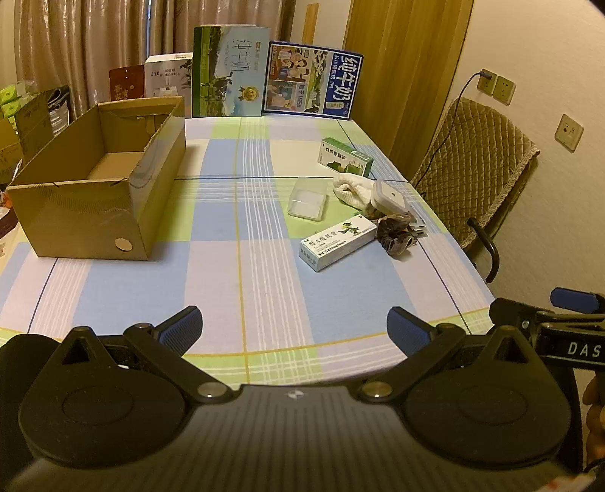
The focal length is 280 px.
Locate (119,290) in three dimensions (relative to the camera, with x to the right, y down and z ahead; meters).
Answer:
(-0.225, 0.065, 0.307)

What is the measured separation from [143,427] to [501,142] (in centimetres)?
102.3

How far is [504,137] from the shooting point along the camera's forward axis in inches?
26.81

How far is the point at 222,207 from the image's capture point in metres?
0.460

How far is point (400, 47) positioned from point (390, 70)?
0.344 feet

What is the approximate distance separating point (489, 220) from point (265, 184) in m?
0.804

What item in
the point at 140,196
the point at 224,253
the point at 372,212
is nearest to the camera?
the point at 140,196

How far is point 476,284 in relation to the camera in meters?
0.397

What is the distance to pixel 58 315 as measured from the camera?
0.255 metres

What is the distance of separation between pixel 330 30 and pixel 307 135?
0.530 meters

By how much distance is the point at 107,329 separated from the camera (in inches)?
10.40

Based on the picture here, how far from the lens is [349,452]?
4.1 centimetres

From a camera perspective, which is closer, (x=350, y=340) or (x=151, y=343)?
(x=151, y=343)

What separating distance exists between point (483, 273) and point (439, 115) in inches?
26.82

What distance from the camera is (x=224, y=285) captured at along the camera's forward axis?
34.4 centimetres

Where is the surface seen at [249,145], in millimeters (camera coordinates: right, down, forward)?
(-108, -220, 635)

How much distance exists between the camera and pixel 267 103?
0.790 metres

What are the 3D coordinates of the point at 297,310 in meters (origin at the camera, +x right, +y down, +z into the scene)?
(0.003, 0.086, 0.332)

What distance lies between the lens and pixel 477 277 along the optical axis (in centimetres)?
41.0

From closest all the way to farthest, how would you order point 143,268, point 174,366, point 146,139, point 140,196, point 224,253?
point 174,366, point 140,196, point 143,268, point 224,253, point 146,139

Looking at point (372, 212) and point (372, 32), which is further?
point (372, 32)

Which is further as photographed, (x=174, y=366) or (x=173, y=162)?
(x=173, y=162)

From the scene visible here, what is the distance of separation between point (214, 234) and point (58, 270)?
10.08 inches
